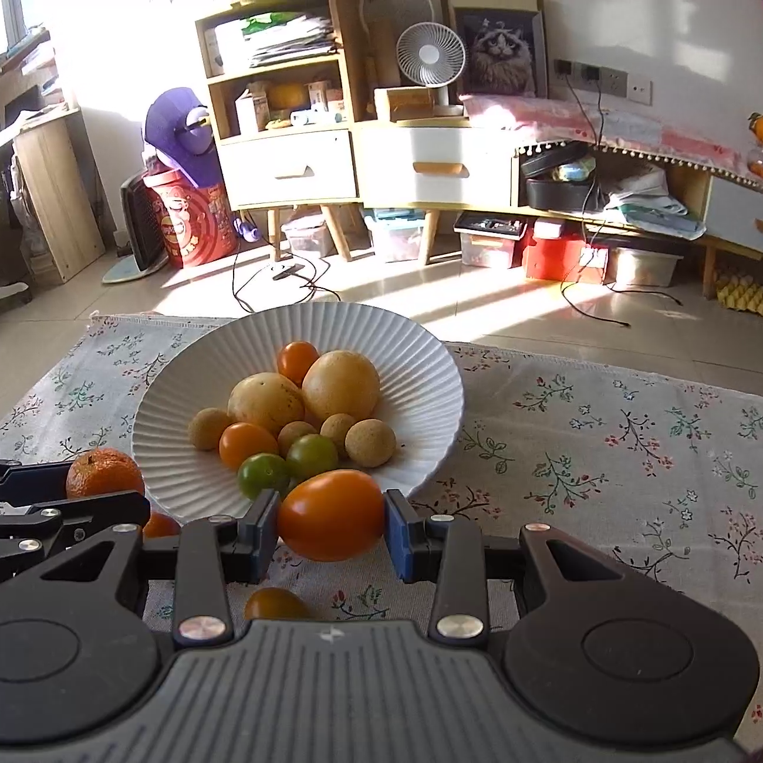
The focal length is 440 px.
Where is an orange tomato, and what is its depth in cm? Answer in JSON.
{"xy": [333, 515], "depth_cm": 12.0}
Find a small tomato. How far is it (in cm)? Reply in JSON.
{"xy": [277, 603], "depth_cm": 18.5}
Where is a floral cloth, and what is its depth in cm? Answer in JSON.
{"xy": [628, 446], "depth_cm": 24.2}
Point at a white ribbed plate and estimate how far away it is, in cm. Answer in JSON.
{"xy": [193, 382], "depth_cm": 30.6}
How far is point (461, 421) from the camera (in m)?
0.229
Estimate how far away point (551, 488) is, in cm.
23.3
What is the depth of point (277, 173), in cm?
103.8
